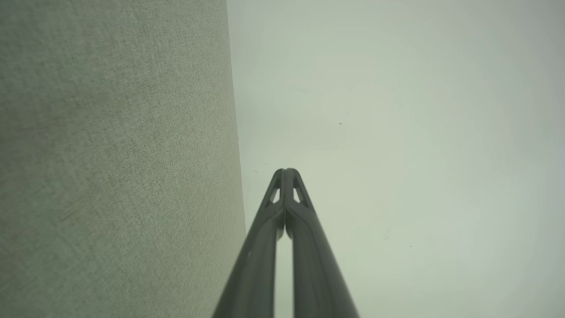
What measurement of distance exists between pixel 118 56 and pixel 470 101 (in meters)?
0.629

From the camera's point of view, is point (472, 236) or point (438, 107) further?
point (472, 236)

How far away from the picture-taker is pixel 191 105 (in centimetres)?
19.7

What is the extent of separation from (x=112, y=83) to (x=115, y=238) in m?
0.094

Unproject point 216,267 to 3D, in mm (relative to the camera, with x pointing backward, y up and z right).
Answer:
(-325, -174, -97)

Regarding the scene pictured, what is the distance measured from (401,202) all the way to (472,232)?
0.240m

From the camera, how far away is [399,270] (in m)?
0.696

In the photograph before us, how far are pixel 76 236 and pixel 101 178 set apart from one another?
1.24 inches

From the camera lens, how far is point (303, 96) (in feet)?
1.734

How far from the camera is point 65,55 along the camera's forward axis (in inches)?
3.56

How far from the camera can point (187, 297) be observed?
23.5 cm

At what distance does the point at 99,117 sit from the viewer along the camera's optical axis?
111 millimetres

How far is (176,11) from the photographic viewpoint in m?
0.160

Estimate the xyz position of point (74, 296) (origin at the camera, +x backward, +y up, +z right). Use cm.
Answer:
(-11.0, -7.8, -11.2)

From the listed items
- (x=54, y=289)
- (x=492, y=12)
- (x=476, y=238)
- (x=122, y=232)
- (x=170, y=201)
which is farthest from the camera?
(x=476, y=238)

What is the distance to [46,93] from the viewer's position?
0.086 metres

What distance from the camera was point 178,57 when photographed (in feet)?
0.552

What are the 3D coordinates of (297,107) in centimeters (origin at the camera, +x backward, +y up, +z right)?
(-54.1, 11.5, 4.2)

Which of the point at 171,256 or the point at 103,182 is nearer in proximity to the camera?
the point at 103,182

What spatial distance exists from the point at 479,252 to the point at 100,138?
0.930 m

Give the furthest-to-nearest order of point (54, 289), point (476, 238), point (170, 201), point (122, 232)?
point (476, 238), point (170, 201), point (122, 232), point (54, 289)

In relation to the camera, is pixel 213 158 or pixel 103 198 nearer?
pixel 103 198

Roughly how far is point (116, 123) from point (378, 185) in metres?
0.602
